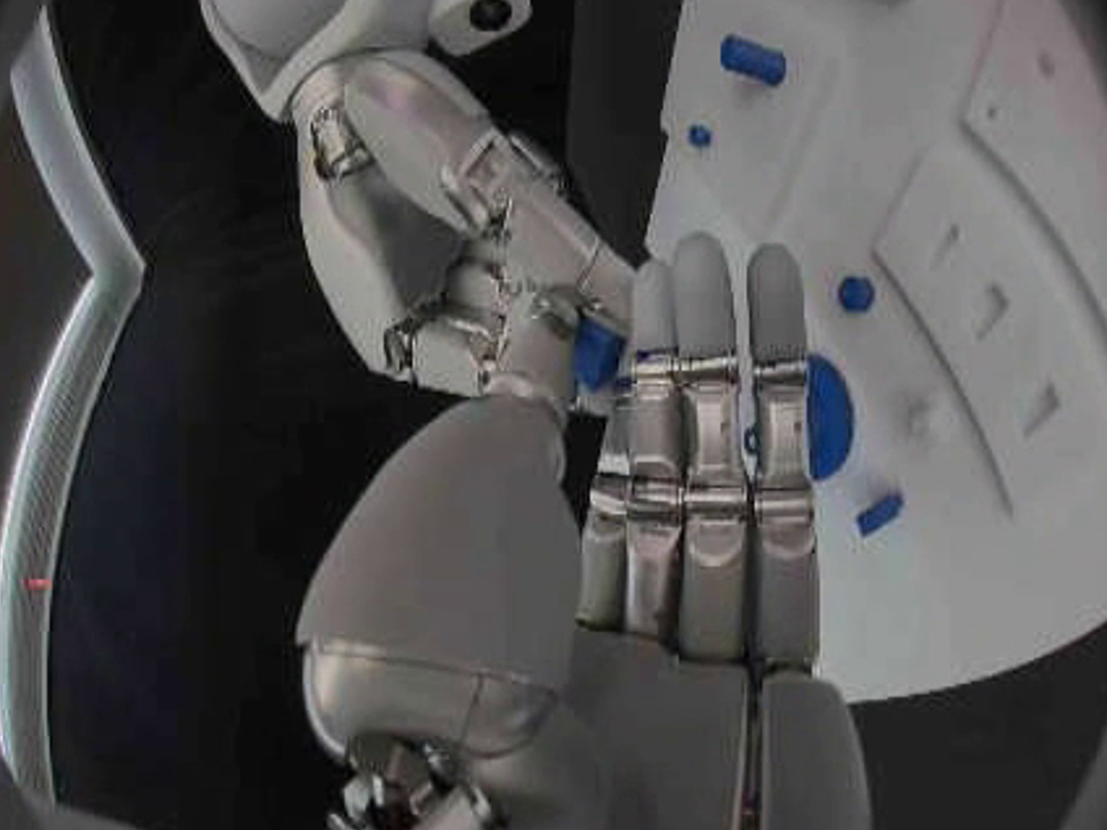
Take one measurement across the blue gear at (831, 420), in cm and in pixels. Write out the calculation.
Real size: about 4.8 cm
Edge pixels: (831, 364), (831, 476)
Apparent size = 476 - 364 = 112 px
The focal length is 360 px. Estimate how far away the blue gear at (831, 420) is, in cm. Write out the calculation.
Distance from the camera = focal length * real size / apparent size = 360 * 4.8 / 112 = 15.4 cm
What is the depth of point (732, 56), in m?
0.123
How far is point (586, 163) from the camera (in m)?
0.474
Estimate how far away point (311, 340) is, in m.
0.792
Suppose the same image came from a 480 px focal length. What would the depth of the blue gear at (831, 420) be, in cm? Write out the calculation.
Distance from the camera = focal length * real size / apparent size = 480 * 4.8 / 112 = 20.6 cm
